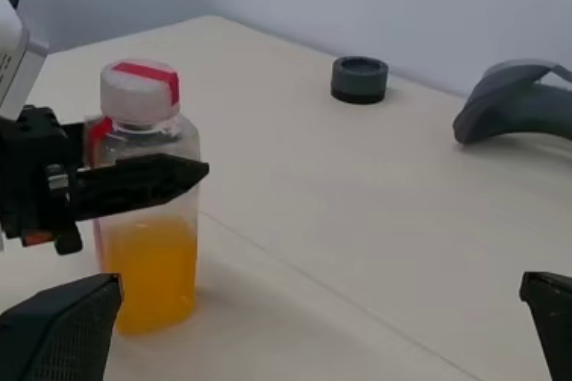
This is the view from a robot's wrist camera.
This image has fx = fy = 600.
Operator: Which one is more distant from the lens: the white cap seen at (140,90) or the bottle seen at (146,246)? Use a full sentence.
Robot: Comparing the bottle seen at (146,246) and the white cap seen at (140,90), the more distant object is the bottle.
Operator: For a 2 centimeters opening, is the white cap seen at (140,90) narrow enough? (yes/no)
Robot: no
